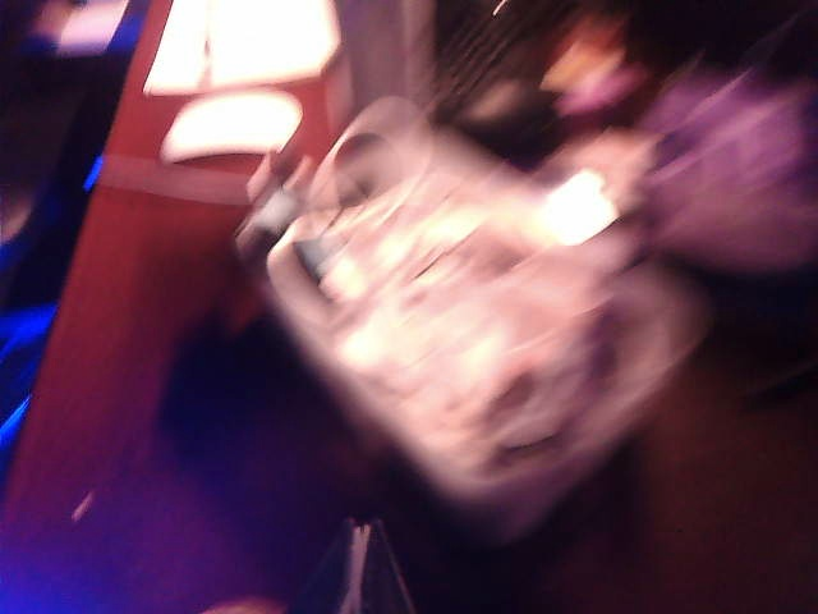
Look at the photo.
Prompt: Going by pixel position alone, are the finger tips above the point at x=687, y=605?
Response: yes

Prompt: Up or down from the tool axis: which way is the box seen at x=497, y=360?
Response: down

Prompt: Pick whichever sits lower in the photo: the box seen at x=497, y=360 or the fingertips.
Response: the fingertips

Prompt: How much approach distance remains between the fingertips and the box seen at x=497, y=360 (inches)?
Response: 5.6 in

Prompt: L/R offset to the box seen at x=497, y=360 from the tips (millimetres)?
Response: 42 mm to the right

